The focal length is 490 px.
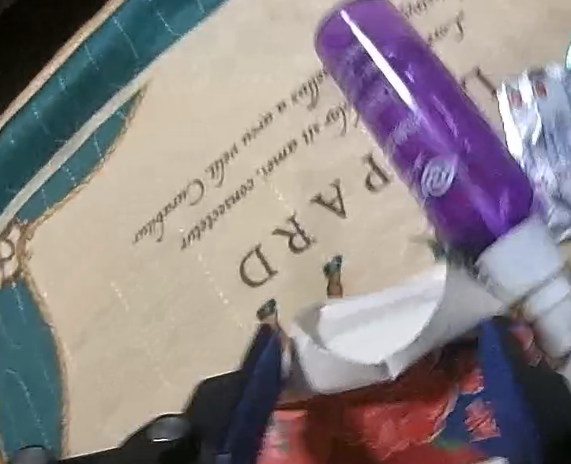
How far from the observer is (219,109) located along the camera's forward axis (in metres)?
0.19

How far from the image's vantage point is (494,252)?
0.12 meters

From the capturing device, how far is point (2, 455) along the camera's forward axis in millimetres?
198

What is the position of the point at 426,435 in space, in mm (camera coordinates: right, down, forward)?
(36, 56, 120)

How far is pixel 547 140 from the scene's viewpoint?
0.442ft

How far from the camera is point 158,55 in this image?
210 millimetres

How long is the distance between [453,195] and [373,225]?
0.04m

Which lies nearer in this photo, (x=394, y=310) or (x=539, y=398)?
(x=539, y=398)

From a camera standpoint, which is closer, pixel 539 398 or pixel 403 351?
pixel 539 398

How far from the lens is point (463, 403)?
118mm

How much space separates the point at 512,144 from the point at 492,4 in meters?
0.06

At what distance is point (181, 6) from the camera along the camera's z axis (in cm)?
21.1

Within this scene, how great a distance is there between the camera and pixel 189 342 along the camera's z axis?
173 mm

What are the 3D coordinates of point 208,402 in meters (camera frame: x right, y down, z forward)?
(-0.016, 0.033, 0.092)

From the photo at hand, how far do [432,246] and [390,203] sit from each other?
2.0cm

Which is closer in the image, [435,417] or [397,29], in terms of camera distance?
[435,417]

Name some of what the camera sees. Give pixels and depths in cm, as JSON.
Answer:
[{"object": "silver sachet", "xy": [565, 158], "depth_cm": 13.1}, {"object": "purple bottle", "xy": [422, 118], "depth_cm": 13.4}, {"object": "crumpled red-and-white paper cup", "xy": [383, 402], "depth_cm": 12.5}]
